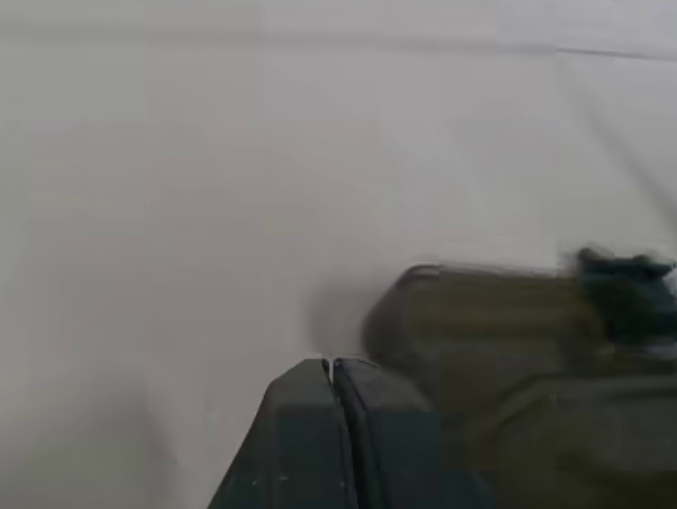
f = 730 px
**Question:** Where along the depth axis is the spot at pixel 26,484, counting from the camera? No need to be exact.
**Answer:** 10 cm.

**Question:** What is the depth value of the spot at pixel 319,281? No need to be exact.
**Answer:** 15 cm.

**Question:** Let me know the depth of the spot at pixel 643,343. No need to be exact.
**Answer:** 18 cm.

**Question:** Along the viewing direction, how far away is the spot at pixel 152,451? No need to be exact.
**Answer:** 11 cm.

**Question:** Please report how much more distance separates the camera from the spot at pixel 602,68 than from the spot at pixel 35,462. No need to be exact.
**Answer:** 21 cm.

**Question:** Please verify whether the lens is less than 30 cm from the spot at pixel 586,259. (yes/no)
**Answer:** Yes.

